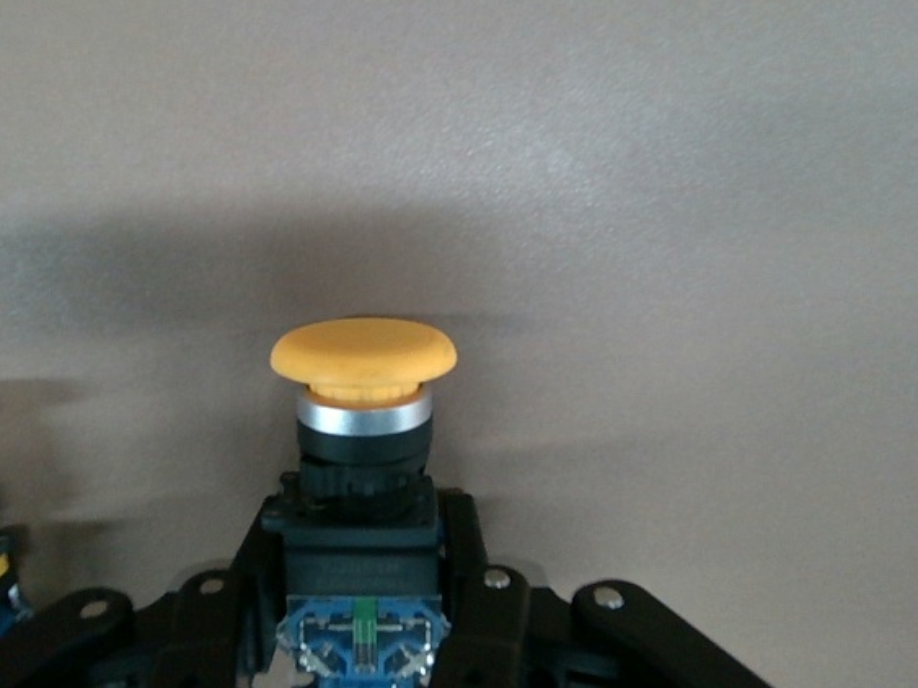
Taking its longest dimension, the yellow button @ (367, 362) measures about 0.04 meters.
